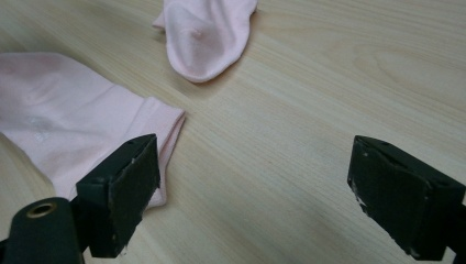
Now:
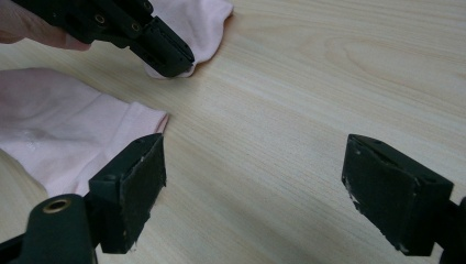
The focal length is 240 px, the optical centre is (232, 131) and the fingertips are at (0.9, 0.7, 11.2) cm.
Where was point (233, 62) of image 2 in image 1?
[256, 62]
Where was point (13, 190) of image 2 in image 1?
[17, 181]
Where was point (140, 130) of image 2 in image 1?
[155, 127]
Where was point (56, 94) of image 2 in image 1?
[66, 81]
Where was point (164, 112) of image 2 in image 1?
[181, 110]
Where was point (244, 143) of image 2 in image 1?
[266, 150]
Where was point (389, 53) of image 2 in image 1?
[423, 65]
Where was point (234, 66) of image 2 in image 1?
[256, 66]
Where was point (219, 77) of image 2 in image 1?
[240, 77]
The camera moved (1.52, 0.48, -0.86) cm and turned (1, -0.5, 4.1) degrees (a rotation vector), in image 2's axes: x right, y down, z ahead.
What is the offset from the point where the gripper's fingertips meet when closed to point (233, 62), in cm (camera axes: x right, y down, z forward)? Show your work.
Match in image 1: (256, 62)
Lens distortion: small
Corrected for the turn = (256, 62) rotated by (-1, 0.5, -4.1) degrees = (253, 65)
Shift in x = 253 − 233 = 20 px
Pixels from centre = 253 − 232 = 21 px
Depth = (focal length × move right − pixels from centre × move ahead) / shift = (240 × 1.52 − 21 × (-0.86)) / 20 = (364.8 − (-18.06)) / 20 = 382.86 / 20 = 19.1 cm
Right of the camera = (x − centre x) × depth / focal length = (233 − 232) × 19.1 / 240 = 0.1 cm
Down from the camera = (y − centre y) × depth / focal length = (62 − 131) × 19.1 / 240 = -5.5 cm
From the fingertips = (right, down, depth) − fingertips = (0.1, -5.5, 19.1) − (0.9, 0.7, 11.2) = (-0.8, -6.2, 7.9) cm
If I closed now, would that point be between the fingertips? no
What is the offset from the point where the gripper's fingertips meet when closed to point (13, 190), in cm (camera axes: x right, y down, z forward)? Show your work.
Match in image 1: (17, 181)
Lens distortion: small
Corrected for the turn = (17, 181) rotated by (-1, 0.5, -4.1) degrees = (24, 200)
Shift in x = 24 − 13 = 11 px
Pixels from centre = 24 − 232 = -208 px
Depth = (focal length × move right − pixels from centre × move ahead) / shift = (240 × 1.52 − (-208) × (-0.86)) / 11 = (364.8 − 178.88) / 11 = 185.92 / 11 = 16.9 cm
Right of the camera ≈ -15.6 cm
Down from the camera ≈ 4.2 cm
From the fingertips = (right, down, depth) − fingertips = (-15.6, 4.2, 16.9) − (0.9, 0.7, 11.2) = (-16.5, 3.5, 5.7) cm
If I closed now, would that point be between the fingertips? no
